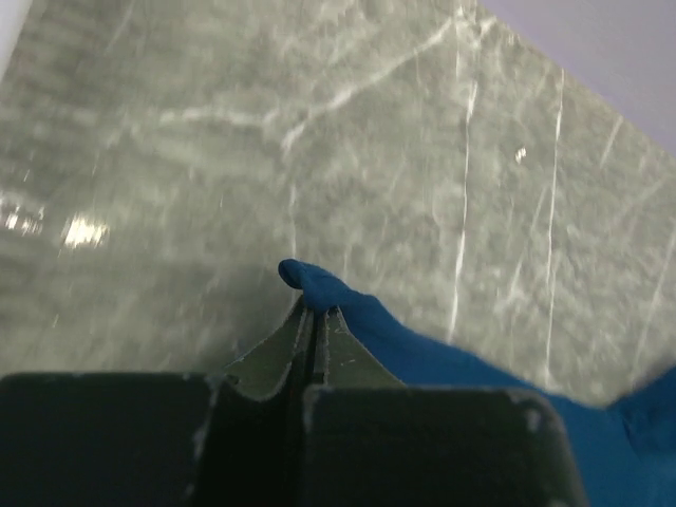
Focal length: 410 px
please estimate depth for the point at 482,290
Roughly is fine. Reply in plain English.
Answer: I'd estimate 0.30 m.
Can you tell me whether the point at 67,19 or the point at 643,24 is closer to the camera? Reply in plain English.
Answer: Should be the point at 67,19.
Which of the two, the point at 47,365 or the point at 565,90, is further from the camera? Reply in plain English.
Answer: I'd go with the point at 565,90.
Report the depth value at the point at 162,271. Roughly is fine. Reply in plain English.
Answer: Somewhere near 0.20 m.
